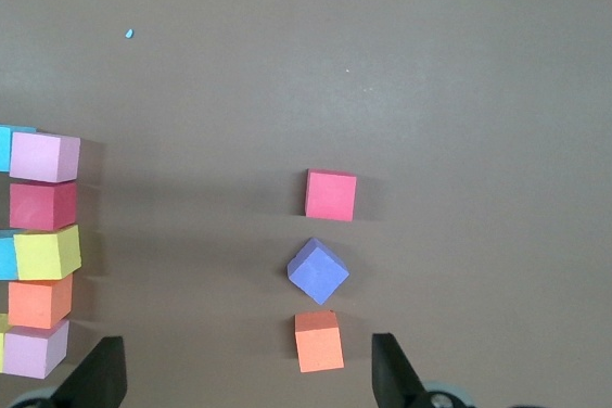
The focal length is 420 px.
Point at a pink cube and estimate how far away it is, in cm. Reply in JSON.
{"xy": [34, 351], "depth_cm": 57.1}
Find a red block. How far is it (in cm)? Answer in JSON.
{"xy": [41, 206], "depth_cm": 54.5}
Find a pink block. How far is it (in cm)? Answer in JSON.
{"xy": [331, 190], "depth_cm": 54.0}
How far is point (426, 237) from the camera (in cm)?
60.5
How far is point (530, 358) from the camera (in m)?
0.625
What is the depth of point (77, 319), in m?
0.633
